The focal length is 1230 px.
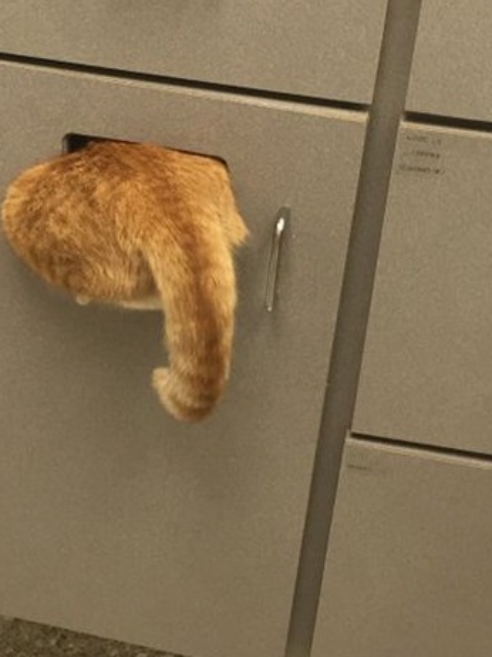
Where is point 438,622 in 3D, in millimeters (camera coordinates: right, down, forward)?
(183, 279, 1207)

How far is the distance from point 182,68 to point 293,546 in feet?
1.58

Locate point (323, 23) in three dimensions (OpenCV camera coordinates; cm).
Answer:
(6, -23, 92)

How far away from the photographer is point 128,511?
1.20 meters

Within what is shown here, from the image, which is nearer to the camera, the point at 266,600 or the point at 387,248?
the point at 387,248

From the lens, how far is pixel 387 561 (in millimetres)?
1176

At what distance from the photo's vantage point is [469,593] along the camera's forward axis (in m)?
1.18

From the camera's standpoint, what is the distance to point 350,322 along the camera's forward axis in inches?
42.3

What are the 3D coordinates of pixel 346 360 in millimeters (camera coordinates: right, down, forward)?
(88, 28, 1095)

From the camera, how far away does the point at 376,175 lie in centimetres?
100

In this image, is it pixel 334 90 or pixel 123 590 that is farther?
pixel 123 590

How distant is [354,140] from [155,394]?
0.31 m

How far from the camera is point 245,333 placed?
3.52 feet

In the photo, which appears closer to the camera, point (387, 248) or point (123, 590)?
point (387, 248)

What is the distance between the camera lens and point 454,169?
971 mm

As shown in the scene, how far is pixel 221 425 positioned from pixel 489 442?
0.24 m

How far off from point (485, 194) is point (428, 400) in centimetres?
20

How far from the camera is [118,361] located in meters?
1.11

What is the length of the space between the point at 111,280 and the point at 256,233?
0.13 m

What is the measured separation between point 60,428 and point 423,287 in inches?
14.6

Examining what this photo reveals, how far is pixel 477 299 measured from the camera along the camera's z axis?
40.4 inches
